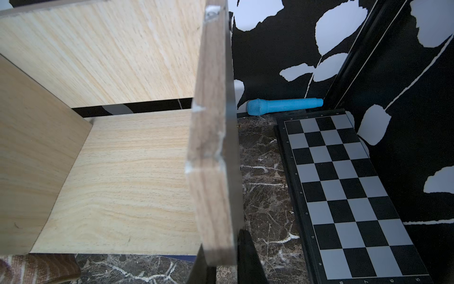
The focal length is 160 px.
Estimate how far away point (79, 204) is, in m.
0.160
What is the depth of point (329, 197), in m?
0.330
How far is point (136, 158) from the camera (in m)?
0.178
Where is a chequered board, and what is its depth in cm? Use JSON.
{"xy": [361, 247], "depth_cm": 28.5}
